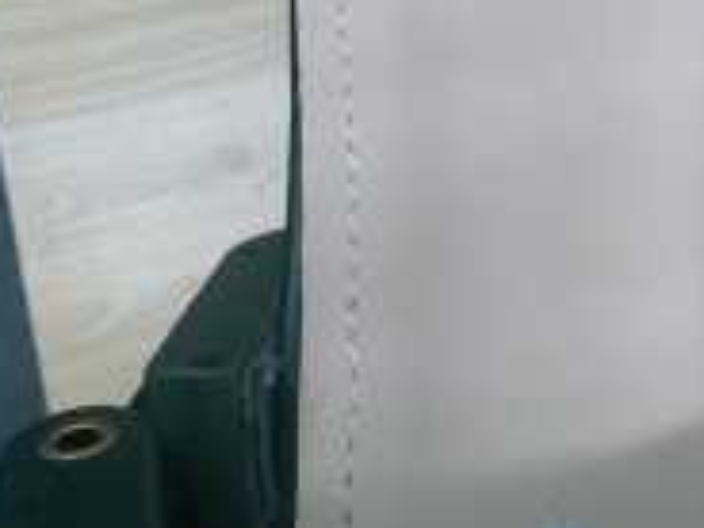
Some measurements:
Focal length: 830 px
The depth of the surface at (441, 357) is 82 mm.
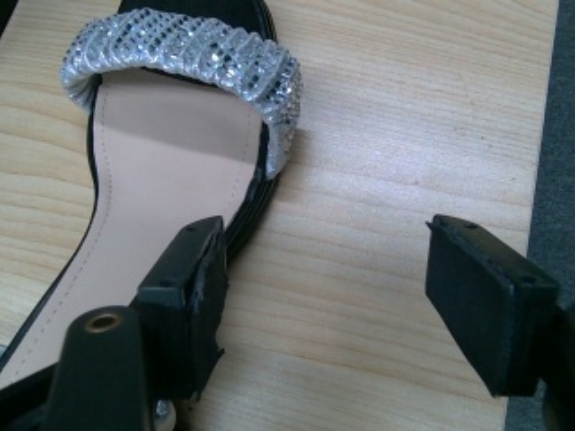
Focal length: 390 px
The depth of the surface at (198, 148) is 156 mm.
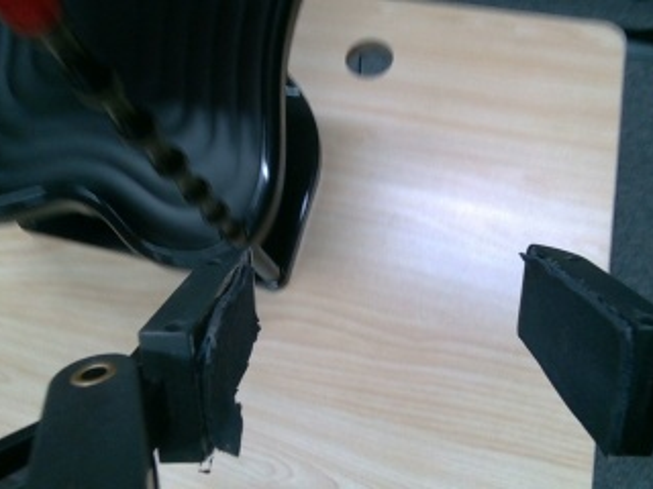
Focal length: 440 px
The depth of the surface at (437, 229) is 387 mm.
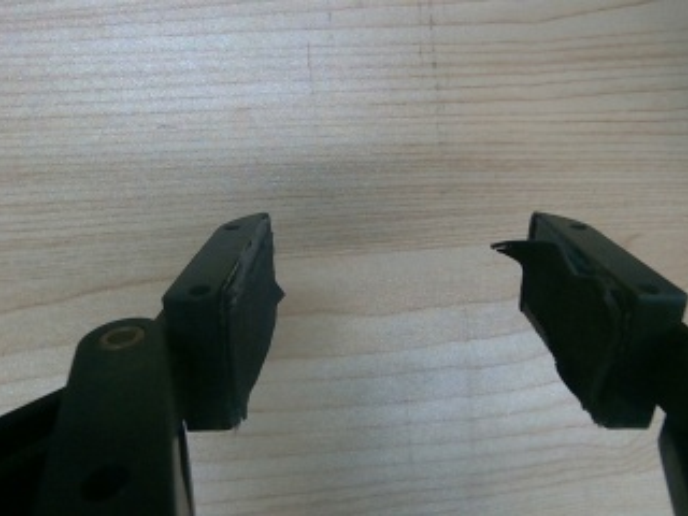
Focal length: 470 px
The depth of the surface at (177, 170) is 135 mm.
